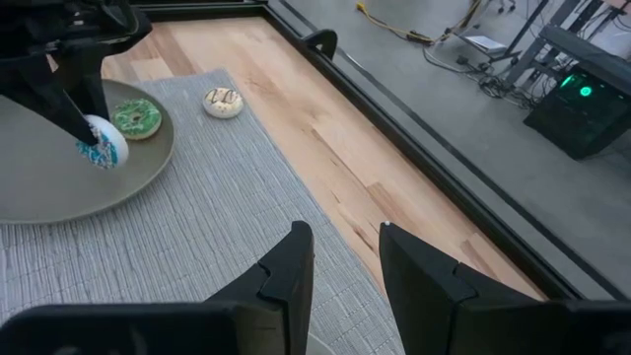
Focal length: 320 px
My fingers vs the small tan donut @ x=222, y=99: how far apart, left to right?
a. left by 0.13 metres b. right by 0.13 metres
a
Gripper needs to go left or right to reach the small green donut @ x=136, y=117?
a. right b. left
b
What is the remaining forward travel for the fingers to reach the grey round plate @ x=55, y=188?
a. 0.11 metres b. 0.17 metres
b
Check whether the grey round plate @ x=55, y=188 lies right of the TCP.
a. Yes b. No
b
Compute the distance along the gripper's forward axis from the finger tips to the small green donut @ x=136, y=117.
a. 0.47 metres b. 0.13 metres c. 0.25 metres
c
How far forward of the tool tip is the small tan donut @ x=222, y=99, along the tool axis?
a. 0.15 metres b. 0.32 metres c. 0.68 metres
b
